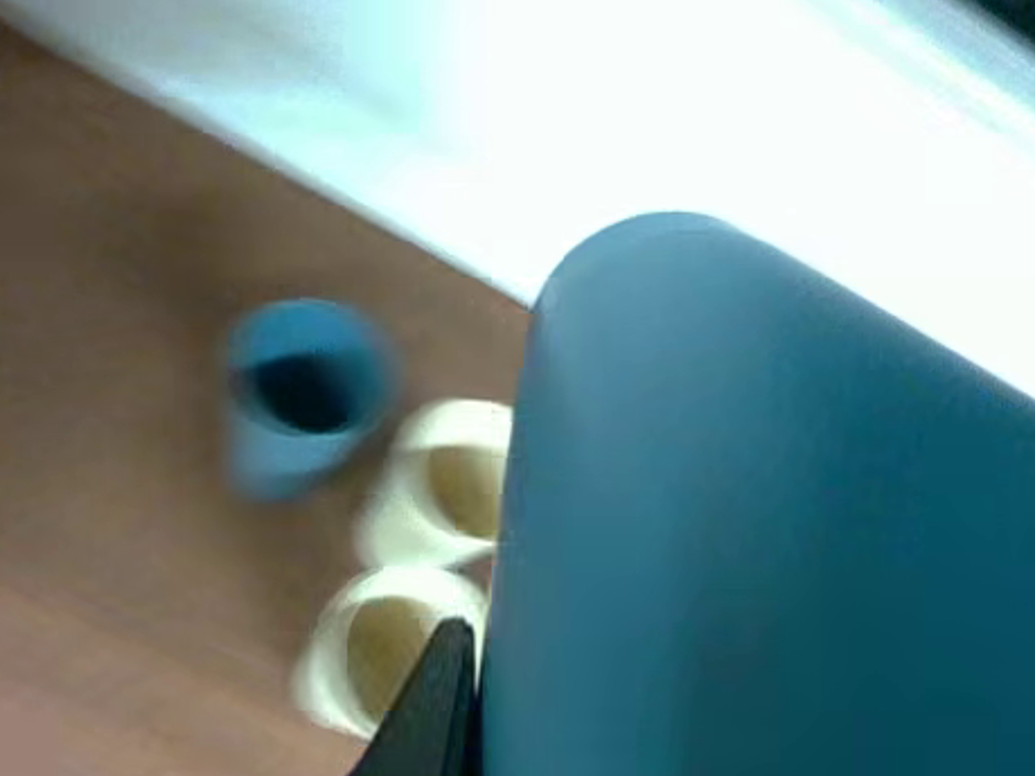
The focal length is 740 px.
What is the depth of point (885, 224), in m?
0.538
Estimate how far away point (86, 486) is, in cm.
51.2
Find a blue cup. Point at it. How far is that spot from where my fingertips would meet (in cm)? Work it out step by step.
Where the fingertips would meet: at (485, 655), depth ≈ 9.5 cm
Blue cup: at (314, 386), depth ≈ 51.0 cm
Forward = object depth - fingertip depth = 51.0 - 9.5 = 41.5 cm
Right of the fingertips ≈ -12.3 cm
Down from the fingertips ≈ -4.0 cm
Distance = √(forward² + right² + down²) = √(41.5² + (-12.3)² + (-4.0)²) = 43.5 cm
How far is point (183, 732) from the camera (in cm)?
47.3
